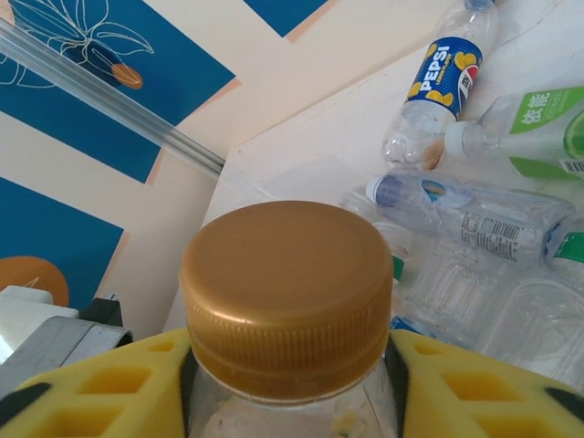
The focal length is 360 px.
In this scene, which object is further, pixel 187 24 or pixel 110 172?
pixel 110 172

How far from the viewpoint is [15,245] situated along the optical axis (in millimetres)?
605

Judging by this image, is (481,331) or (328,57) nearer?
(481,331)

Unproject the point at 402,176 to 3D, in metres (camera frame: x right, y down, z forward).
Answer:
(0.109, -0.041, 0.346)

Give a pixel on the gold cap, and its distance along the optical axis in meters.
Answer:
(287, 292), 0.067 meters

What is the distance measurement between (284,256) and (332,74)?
550 millimetres

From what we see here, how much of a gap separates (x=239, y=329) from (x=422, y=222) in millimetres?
280

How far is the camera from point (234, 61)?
1.938 feet

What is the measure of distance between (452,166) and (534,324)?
176mm

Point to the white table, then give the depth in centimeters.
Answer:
(311, 138), 59.2 centimeters

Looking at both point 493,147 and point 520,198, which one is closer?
point 520,198

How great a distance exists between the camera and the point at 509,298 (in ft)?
0.726

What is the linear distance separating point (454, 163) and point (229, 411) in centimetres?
32.7

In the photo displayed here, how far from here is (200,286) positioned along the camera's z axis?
70 millimetres

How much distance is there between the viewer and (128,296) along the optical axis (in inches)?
27.93

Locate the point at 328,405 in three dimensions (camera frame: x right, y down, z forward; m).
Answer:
(0.008, 0.038, 0.072)

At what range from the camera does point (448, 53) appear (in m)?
0.354

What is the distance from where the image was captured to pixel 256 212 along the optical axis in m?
0.093

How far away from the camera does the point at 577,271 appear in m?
0.209
